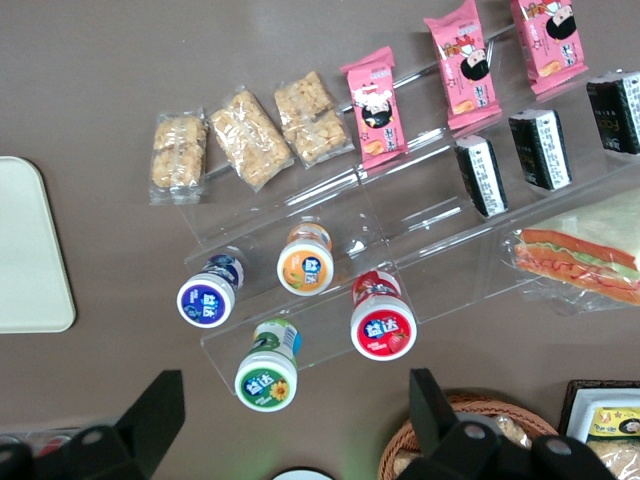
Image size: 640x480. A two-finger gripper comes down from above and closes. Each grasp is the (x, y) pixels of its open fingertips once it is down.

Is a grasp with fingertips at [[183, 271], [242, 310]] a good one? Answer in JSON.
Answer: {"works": true}

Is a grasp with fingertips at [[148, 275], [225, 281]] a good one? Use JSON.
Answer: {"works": false, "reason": "finger_hits_object"}

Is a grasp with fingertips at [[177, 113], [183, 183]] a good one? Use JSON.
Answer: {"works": false, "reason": "finger_hits_object"}

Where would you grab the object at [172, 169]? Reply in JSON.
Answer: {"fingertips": [[147, 157], [213, 159]]}

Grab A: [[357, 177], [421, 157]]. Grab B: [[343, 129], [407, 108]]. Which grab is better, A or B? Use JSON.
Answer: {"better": "B", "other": "finger_hits_object"}

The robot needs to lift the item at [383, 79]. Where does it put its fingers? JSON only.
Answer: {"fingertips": [[346, 129], [403, 103]]}

